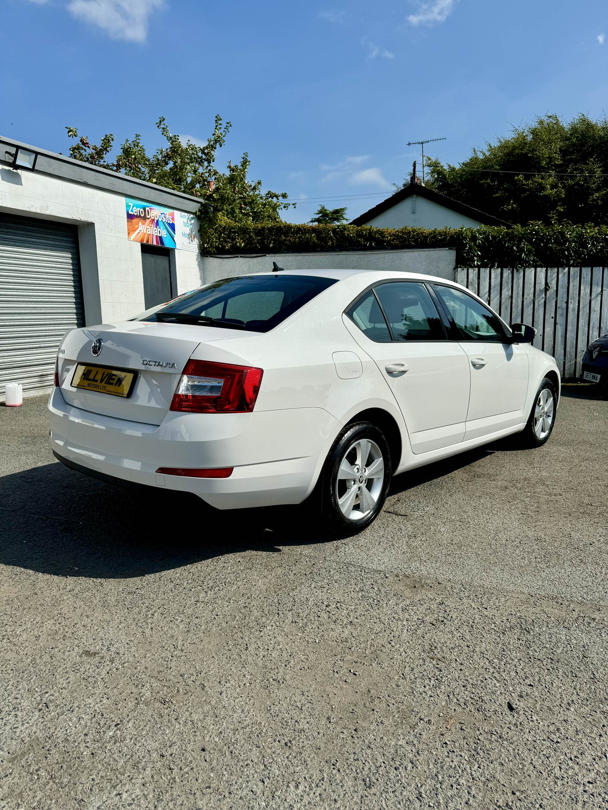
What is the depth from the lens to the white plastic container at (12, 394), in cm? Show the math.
Opposite edges: (13, 382), (13, 406)
Actual span parallel to the image plane ≈ 32.6 cm
Apparent span = 406 - 382 = 24 px
Focal length ≈ 610 px
Depth = focal length × actual span / apparent span = 610 × 32.6 / 24 = 828.6 cm
